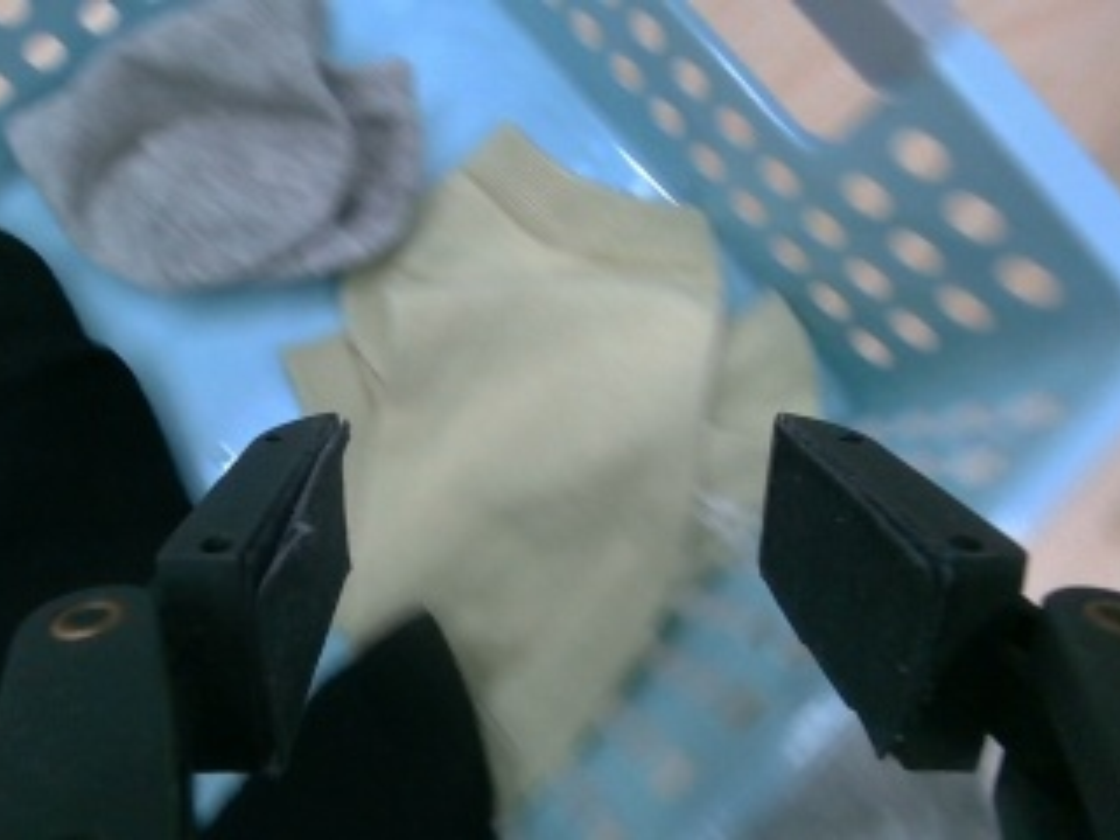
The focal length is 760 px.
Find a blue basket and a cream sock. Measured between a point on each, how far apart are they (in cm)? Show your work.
Blue basket: pixel (1069, 299), depth ≈ 13.3 cm
Cream sock: pixel (547, 404), depth ≈ 18.2 cm
Gap across the image ≈ 9.0 cm
Depth gap = 18.2 − 13.3 = 4.9 cm
Total distance = √(gap across the image² + depth gap²) = √(9.0² + 4.9²) = 10.2 cm
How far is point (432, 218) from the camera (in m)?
0.195
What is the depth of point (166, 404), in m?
0.187
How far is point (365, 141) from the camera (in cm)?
18.0
